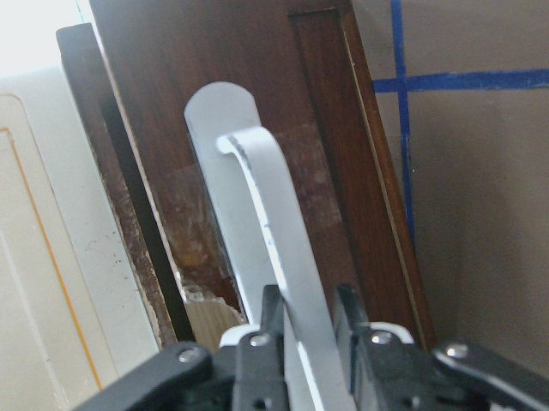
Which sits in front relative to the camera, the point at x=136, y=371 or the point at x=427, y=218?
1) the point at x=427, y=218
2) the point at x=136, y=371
2) the point at x=136, y=371
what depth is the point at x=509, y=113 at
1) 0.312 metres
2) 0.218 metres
2) 0.218 metres
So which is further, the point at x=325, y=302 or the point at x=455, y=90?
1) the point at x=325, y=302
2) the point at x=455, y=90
2) the point at x=455, y=90
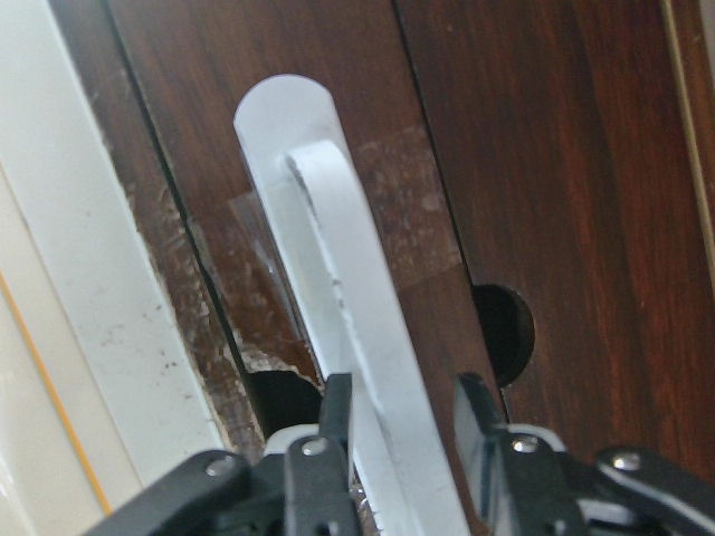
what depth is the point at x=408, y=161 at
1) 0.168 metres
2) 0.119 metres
1) 0.168 metres
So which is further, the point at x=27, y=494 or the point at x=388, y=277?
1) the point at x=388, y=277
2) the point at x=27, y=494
2) the point at x=27, y=494
